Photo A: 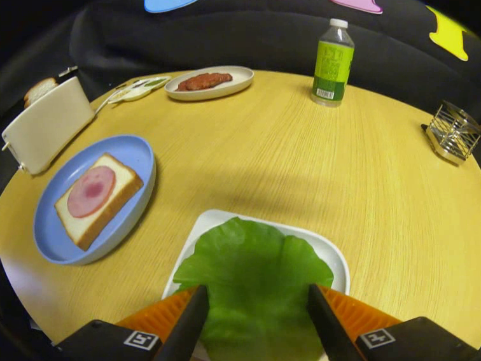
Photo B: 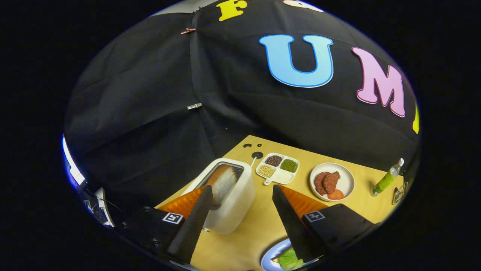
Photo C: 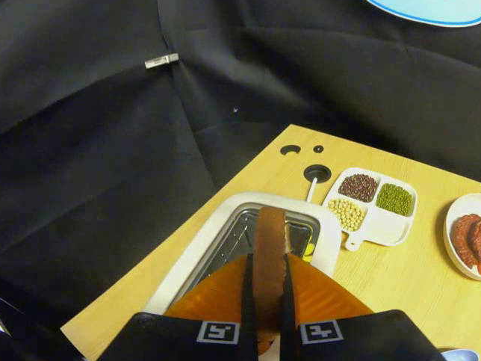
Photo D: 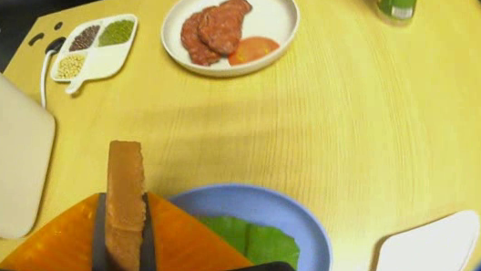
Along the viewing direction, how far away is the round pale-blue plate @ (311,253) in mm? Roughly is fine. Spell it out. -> Two hundred thirty-nine millimetres.
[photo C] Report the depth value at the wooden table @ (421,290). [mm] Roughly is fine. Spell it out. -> Two hundred thirty-five millimetres.
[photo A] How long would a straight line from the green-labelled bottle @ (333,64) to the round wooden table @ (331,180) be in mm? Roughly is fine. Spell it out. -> Two hundred thirty-eight millimetres.
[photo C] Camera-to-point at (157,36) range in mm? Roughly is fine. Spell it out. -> Five hundred fifty-one millimetres.
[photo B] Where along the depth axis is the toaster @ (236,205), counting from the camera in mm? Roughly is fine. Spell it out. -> Two hundred seventeen millimetres.
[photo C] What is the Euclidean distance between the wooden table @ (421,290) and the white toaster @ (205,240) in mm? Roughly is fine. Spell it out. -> Two hundred ninety-seven millimetres.
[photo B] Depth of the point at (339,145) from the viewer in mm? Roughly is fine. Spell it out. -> Four hundred seventy-one millimetres.
